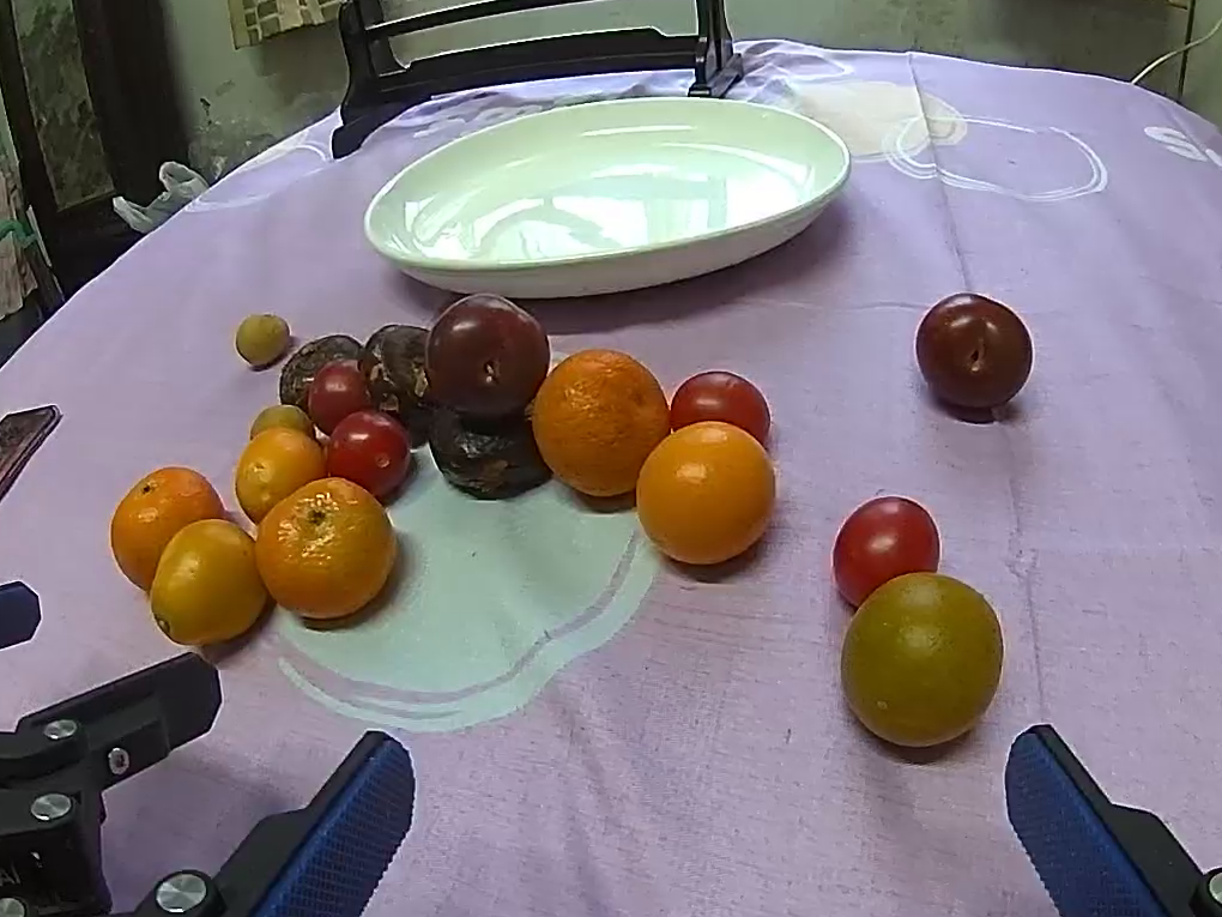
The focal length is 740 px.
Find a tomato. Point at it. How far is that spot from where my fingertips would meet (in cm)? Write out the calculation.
Where the fingertips would meet: pixel (719, 731), depth ≈ 12.9 cm
Tomato: pixel (884, 547), depth ≈ 18.1 cm
Ahead = object depth − fingertip depth = 18.1 − 12.9 = 5.2 cm
Right of the fingertips ≈ 4.2 cm
Down from the fingertips ≈ -3.2 cm
Total distance = √(ahead² + right² + down²) = √(5.2² + 4.2² + (-3.2)²) = 7.4 cm
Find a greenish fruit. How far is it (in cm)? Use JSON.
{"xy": [923, 657], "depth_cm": 14.8}
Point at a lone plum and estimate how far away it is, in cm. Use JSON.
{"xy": [972, 349], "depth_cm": 23.0}
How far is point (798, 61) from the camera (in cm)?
58.3
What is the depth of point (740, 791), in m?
0.161
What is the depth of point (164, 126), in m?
1.139
